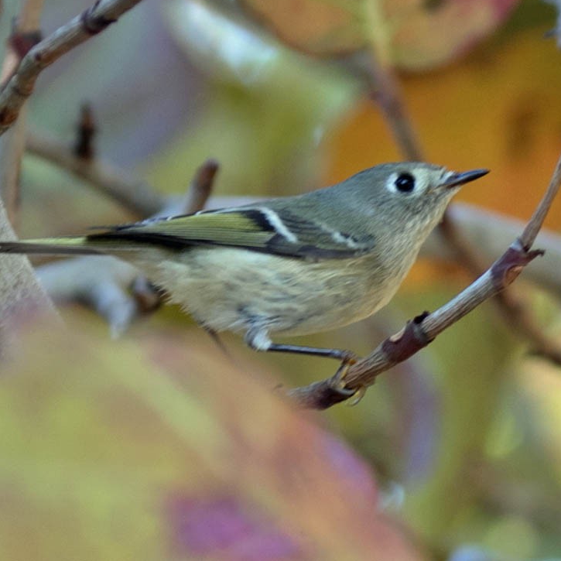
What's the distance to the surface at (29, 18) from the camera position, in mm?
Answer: 280
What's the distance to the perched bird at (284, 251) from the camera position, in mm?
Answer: 306
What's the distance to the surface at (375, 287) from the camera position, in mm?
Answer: 304
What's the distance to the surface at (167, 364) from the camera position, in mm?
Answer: 162
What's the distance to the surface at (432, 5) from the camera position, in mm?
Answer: 311
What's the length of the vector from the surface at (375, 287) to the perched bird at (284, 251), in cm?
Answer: 2.0
